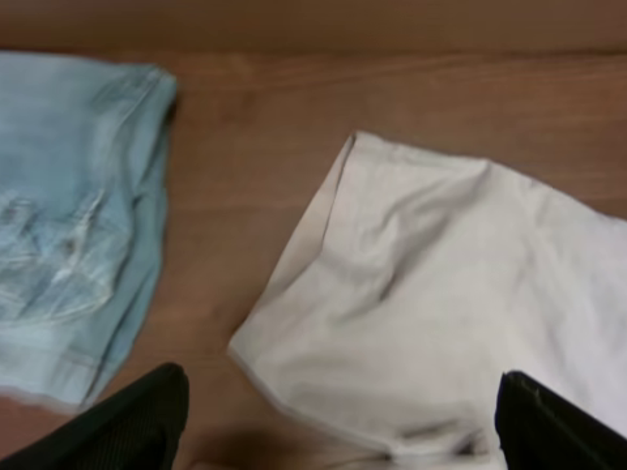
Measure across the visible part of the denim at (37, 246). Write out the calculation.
True size ≈ 28.0 cm
Opposite edges: (26, 397), (51, 56)
Size in the image = √((51 − 26)² + (397 − 56)²) = 342 px
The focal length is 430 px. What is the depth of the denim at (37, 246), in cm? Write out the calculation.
Depth = focal length × true size ÷ size in the image = 430 × 28.0 ÷ 342 = 35.2 cm
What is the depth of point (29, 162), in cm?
33.9
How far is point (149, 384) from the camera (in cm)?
7.9
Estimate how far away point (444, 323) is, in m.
0.378
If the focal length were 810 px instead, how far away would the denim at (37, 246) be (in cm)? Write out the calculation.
Depth = focal length × true size ÷ size in the image = 810 × 28.0 ÷ 342 = 66.3 cm
